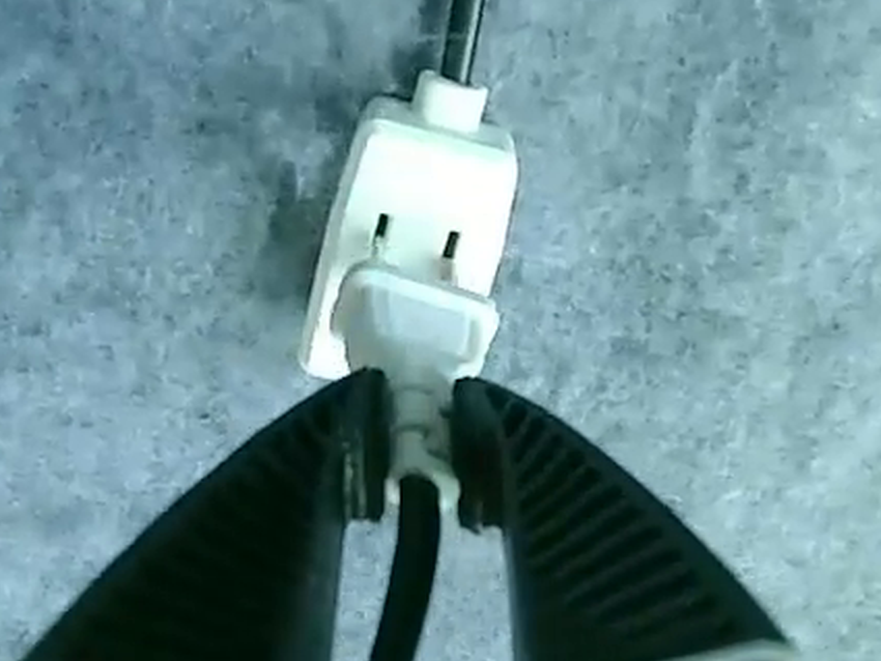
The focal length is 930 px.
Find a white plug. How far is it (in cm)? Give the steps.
Pixel: (432, 173)
Edges: (330, 213), (501, 256)
Size in pixels = √((501 − 330)² + (256 − 213)²) = 176 px
Actual size ≈ 3.0 cm
Distance from the camera = focal length × actual size / size in pixels = 930 × 3.0 / 176 = 15.9 cm
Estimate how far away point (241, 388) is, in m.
0.187
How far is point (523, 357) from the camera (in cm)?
18.6
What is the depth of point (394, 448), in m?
0.120
